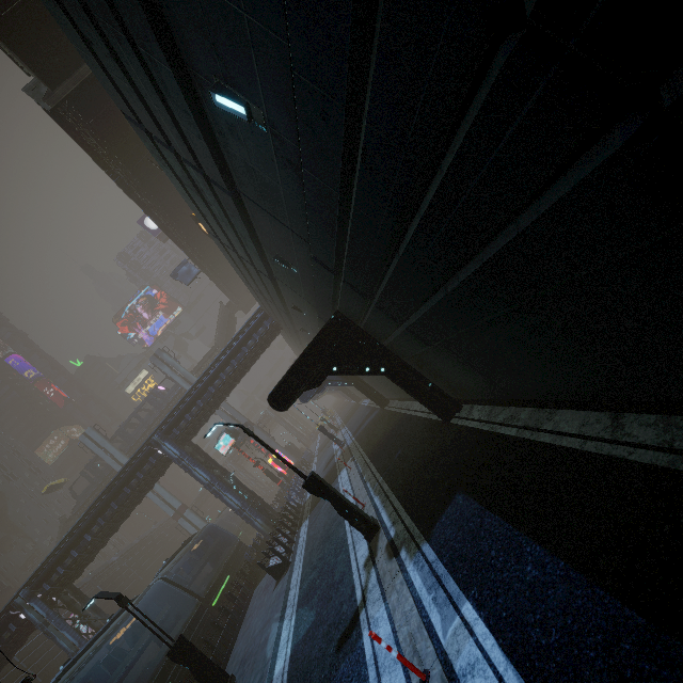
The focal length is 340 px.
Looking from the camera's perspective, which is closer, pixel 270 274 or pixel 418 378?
pixel 418 378

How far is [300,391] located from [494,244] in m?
7.65

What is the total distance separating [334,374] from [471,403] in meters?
4.19

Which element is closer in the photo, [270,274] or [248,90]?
[248,90]

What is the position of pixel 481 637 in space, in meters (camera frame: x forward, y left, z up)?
(4.48, -1.84, -3.89)

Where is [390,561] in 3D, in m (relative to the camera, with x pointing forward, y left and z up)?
(7.95, -1.13, -5.13)

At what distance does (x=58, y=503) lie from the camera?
7219cm

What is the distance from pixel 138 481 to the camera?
1004 inches

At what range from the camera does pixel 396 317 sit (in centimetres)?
779

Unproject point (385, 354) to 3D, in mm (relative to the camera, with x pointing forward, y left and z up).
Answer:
(10656, -1382, -416)

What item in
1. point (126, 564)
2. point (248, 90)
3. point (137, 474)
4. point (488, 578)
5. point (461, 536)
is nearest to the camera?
point (248, 90)

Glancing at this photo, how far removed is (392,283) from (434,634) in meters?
5.73

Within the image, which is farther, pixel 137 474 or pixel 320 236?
pixel 137 474

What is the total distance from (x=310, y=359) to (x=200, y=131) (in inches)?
250

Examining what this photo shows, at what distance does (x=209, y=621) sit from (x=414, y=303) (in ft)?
67.1

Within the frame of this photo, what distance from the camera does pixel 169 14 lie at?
14.5 ft

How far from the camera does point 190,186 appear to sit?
10.1 m

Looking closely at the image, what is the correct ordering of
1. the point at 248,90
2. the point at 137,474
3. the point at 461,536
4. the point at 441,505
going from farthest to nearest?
the point at 137,474 > the point at 441,505 > the point at 461,536 > the point at 248,90

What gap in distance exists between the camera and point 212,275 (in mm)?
42188

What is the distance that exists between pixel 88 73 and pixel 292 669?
85.5ft

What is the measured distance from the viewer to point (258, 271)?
1445 centimetres

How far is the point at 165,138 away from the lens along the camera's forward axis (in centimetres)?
801

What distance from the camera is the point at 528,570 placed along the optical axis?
4543 millimetres
